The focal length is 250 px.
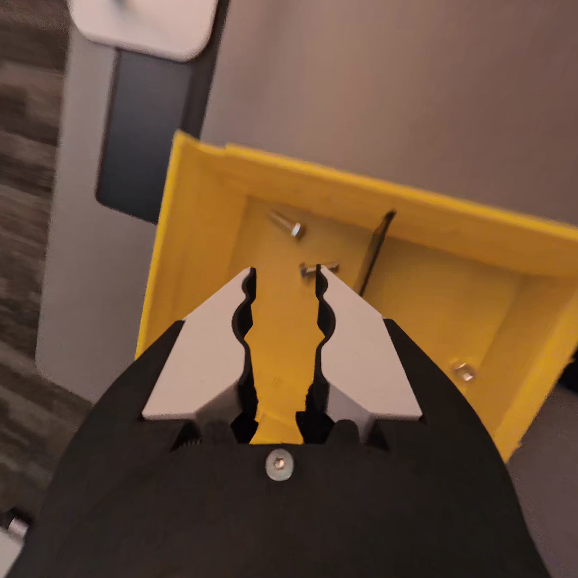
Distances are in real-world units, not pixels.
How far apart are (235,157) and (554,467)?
0.38 m

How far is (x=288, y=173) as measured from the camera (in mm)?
157

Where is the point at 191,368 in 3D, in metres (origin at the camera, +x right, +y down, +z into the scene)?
(-0.029, 0.024, 0.074)

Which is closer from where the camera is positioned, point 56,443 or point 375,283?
point 375,283

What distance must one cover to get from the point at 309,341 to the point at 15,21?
1.92 m

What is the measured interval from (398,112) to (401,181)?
5.8cm

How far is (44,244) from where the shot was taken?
1255 millimetres

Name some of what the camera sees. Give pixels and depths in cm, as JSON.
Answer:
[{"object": "nut", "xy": [463, 372], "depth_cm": 23.1}, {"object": "bolt", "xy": [286, 224], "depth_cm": 24.1}, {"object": "dark divider", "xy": [374, 248], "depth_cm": 19.3}, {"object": "yellow box", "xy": [344, 193], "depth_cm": 15.9}]

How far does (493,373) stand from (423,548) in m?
0.23

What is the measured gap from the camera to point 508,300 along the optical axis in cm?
21.9

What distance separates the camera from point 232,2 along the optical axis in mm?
235

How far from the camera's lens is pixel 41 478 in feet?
5.17

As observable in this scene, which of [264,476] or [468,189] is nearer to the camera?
[264,476]

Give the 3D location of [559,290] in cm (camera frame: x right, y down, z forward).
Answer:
(19.7, 0.1, 18.3)

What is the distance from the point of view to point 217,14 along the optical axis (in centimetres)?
24.0

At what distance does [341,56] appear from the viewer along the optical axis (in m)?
0.22

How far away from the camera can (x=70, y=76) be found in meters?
0.28
